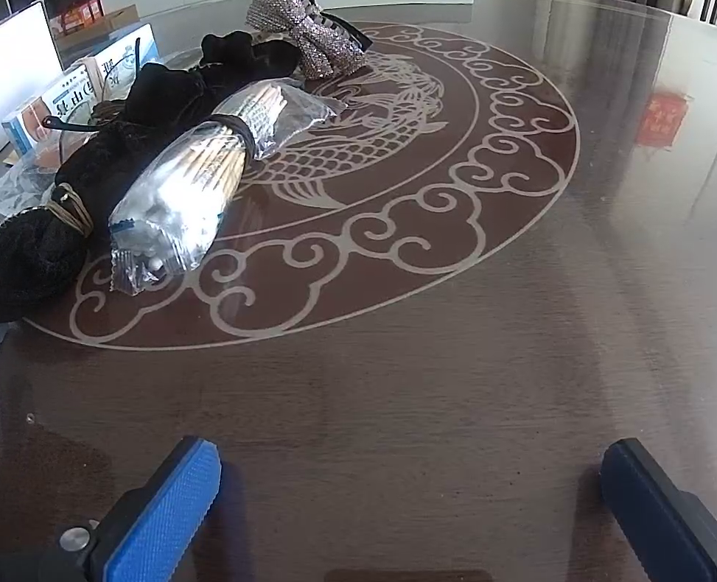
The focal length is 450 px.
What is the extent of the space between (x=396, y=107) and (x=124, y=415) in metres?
0.206

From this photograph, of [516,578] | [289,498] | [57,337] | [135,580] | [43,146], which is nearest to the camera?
[135,580]

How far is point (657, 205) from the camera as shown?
0.585ft

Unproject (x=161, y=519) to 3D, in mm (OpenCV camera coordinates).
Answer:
(-43, 47, 81)

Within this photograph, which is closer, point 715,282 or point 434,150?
point 715,282

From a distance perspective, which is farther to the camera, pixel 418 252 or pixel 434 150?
pixel 434 150

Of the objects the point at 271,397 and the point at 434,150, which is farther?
the point at 434,150

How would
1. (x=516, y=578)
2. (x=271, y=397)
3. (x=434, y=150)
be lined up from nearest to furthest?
(x=516, y=578) < (x=271, y=397) < (x=434, y=150)

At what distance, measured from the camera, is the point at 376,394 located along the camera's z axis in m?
0.133

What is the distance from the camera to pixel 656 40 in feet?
1.149

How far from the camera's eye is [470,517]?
106 millimetres

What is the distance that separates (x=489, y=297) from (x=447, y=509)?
0.242ft

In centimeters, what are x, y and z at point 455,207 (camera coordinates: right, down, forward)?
(4.0, -3.5, 18.3)

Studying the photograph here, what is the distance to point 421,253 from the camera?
0.167 metres

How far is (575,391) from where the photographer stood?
12.6cm

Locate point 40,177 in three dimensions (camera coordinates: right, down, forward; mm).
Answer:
(-204, -73, 231)

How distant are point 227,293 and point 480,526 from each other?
116mm

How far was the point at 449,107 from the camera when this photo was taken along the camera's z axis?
239 millimetres

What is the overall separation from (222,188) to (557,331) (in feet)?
0.430

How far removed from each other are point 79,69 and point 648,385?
384mm

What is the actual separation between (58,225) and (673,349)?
0.245 meters

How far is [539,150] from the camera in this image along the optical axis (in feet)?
0.682

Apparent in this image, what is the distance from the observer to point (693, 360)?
0.126 metres
